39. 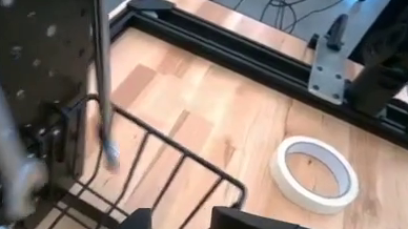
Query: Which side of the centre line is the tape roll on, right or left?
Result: right
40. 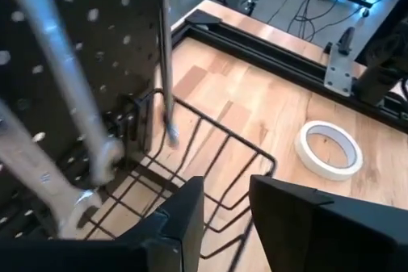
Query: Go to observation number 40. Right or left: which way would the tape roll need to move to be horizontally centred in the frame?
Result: left
